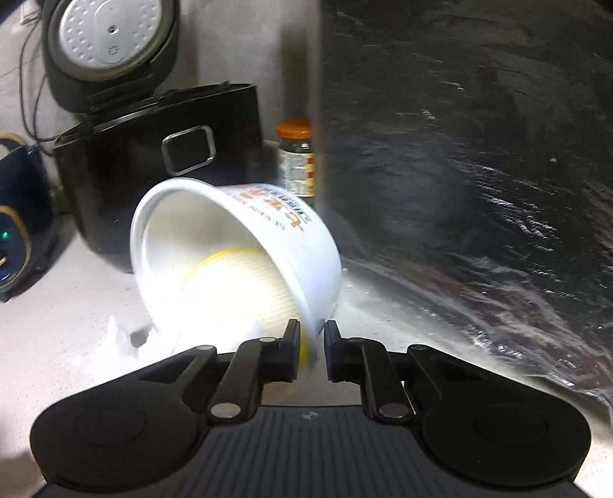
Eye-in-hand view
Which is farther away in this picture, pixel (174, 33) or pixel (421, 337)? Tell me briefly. Probably pixel (174, 33).
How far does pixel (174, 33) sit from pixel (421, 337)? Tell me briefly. Best guess: 23.7 inches.
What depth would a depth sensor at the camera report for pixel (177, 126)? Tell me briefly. About 8.6 inches from the camera.
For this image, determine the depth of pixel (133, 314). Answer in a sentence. I'd estimate 9.6 inches.
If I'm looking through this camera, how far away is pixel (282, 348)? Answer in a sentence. It's roughly 3.6 inches from the lens.
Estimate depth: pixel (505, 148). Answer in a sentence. I'd estimate 4.2 inches.
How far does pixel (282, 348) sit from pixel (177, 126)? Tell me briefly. About 8.8 inches.
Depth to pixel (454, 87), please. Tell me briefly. Approximately 4.3 inches.
